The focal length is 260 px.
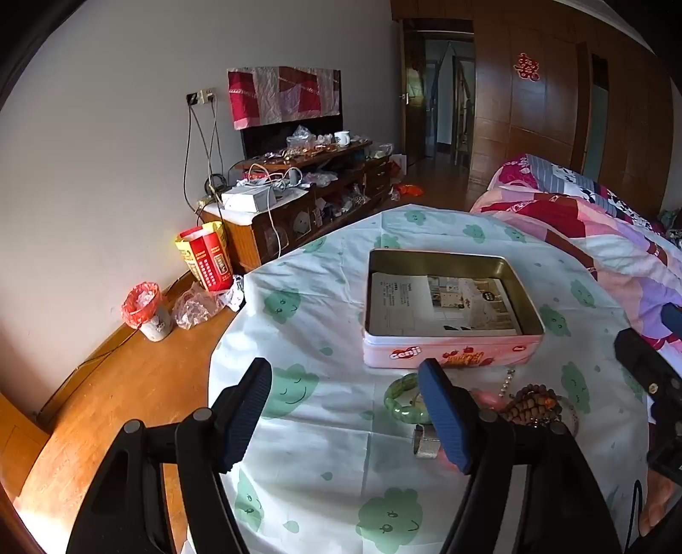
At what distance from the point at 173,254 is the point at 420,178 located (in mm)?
2621

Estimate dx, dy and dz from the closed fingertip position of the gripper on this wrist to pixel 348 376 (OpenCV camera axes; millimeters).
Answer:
(5, 44, 110)

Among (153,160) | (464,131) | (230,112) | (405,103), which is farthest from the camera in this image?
(464,131)

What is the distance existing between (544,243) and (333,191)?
1370 millimetres

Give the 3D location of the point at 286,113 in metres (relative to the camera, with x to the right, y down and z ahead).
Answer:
(-0.334, -1.044, 1.235)

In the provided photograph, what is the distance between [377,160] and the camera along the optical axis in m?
1.744

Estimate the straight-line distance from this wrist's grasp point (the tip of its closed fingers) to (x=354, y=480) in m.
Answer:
0.111

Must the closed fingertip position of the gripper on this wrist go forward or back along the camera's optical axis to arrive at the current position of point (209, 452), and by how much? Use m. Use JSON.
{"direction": "back", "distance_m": 0.072}

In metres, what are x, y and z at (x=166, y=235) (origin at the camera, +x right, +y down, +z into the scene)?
(-0.923, -0.301, 1.111)

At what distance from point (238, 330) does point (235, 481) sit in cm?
16.9

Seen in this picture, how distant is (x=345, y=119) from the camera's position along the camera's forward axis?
1.828 meters

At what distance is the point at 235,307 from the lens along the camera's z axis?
1.201 m

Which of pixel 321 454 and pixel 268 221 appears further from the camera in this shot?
pixel 268 221

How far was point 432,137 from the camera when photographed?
370.4 centimetres

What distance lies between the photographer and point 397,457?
17.6 cm

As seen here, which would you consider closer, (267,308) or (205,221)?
(267,308)

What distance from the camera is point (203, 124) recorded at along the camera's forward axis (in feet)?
3.308

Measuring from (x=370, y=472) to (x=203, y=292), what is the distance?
1251 millimetres

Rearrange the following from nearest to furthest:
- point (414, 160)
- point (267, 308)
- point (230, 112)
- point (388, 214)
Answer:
point (267, 308) → point (388, 214) → point (230, 112) → point (414, 160)

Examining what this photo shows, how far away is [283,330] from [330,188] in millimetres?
1329

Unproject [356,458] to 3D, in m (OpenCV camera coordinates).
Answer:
(0.010, 0.129, 0.176)

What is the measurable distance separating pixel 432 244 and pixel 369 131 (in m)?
2.290

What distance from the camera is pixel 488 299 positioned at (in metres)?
0.316

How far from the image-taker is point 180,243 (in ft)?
3.574

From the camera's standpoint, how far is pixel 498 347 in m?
0.221

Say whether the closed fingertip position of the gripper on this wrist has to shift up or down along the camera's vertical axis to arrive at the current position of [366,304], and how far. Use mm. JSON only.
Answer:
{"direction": "up", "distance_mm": 24}

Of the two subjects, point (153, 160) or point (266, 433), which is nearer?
point (266, 433)
